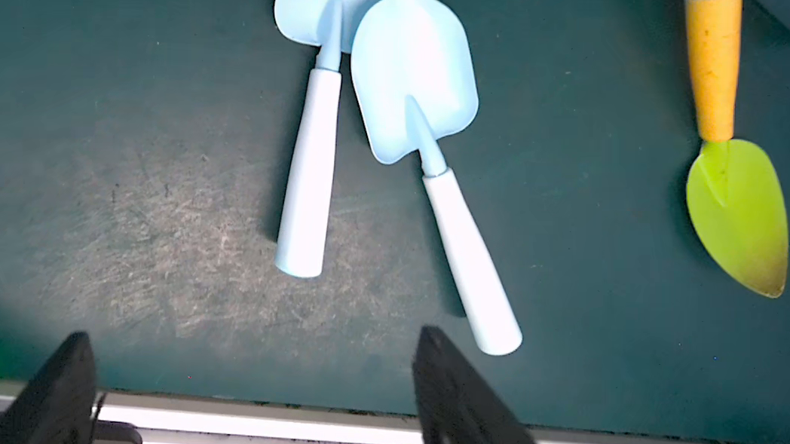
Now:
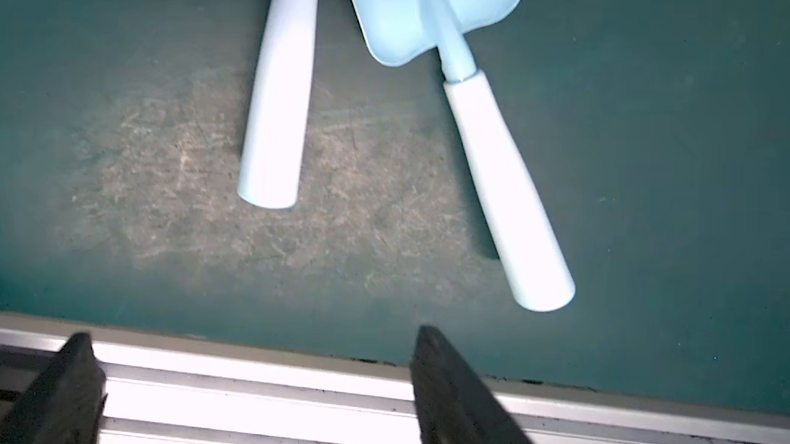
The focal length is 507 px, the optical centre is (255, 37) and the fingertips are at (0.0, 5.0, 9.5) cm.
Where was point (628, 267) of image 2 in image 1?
[552, 320]
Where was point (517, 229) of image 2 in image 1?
[479, 289]
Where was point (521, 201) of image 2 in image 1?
[481, 267]
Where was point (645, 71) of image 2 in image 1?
[557, 168]
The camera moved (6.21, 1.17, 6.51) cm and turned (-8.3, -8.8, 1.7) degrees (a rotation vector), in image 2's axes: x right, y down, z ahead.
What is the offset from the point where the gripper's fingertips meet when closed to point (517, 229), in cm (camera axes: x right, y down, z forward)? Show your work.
Match in image 1: (479, 289)
Lens distortion: small
With the camera's turn undone = (479, 289) rotated by (8.3, 8.8, -1.7) degrees = (569, 212)
Disparity in x = 569 - 517 = 52 px
Pixels from centre = 569 - 255 = 314 px
Depth = (focal length * move right - pixels from centre * move ahead) / disparity = (507 * 6.21 - 314 * 6.51) / 52 = (3148.47 - 2044.14) / 52 = 1104.33 / 52 = 21.2 cm
Right of the camera: about 10.9 cm
Down from the camera: about 7.5 cm
Offset = (right, down, depth) - fingertips = (10.9, 7.5, 21.2) - (0.0, 5.0, 9.5) = (10.9, 2.5, 11.7) cm
Between the fingers? no
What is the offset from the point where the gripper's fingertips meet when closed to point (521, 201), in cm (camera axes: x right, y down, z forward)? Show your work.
Match in image 1: (481, 267)
Lens distortion: small
With the camera's turn undone = (481, 267) rotated by (8.3, 8.8, -1.7) degrees = (572, 190)
Disparity in x = 572 - 521 = 51 px
Pixels from centre = 572 - 255 = 317 px
Depth = (focal length * move right - pixels from centre * move ahead) / disparity = (507 * 6.21 - 317 * 6.51) / 51 = (3148.47 - 2063.67) / 51 = 1084.8 / 51 = 21.3 cm
Right of the camera: about 11.1 cm
Down from the camera: about 6.5 cm
Offset = (right, down, depth) - fingertips = (11.1, 6.5, 21.3) - (0.0, 5.0, 9.5) = (11.1, 1.5, 11.8) cm
Between the fingers? no
